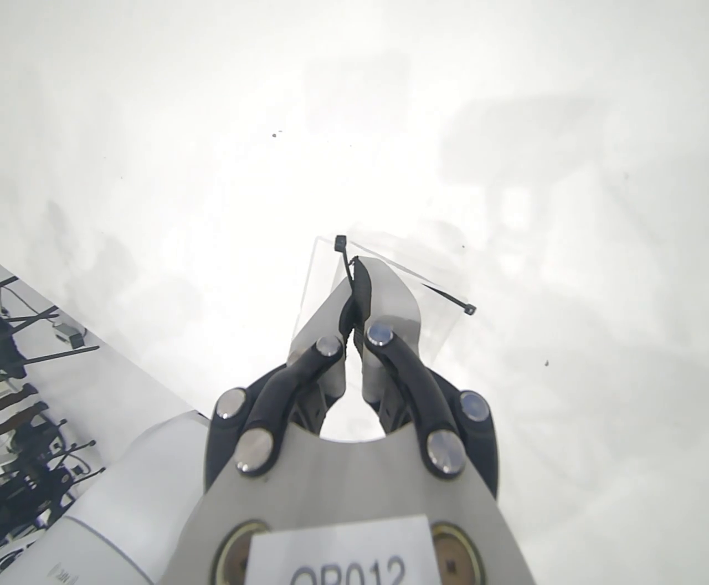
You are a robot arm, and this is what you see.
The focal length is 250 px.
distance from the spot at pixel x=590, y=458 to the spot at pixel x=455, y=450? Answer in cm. 19.1
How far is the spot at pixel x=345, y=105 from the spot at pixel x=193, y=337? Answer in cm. 31.2
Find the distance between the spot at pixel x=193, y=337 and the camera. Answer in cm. 30.3
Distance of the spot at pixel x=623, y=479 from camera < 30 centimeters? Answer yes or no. Yes.
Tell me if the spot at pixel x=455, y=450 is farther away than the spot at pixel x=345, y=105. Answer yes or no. No.
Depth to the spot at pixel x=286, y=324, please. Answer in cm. 24.0
